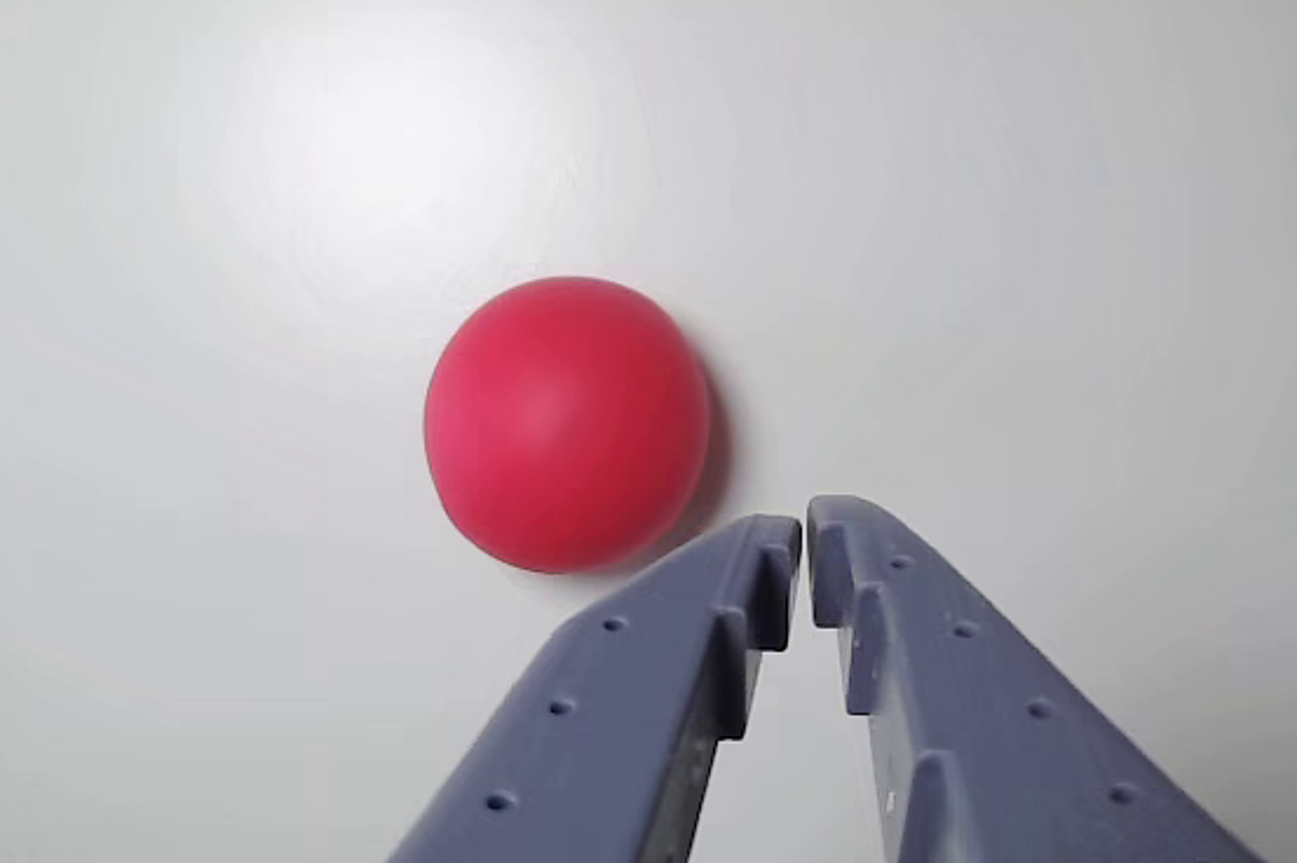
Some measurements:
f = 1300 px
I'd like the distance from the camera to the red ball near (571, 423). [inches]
~9.2 inches
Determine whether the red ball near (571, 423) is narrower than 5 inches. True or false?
True
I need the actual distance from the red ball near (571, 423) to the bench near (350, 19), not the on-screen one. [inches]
~5.2 inches
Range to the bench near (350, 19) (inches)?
~12.0 inches
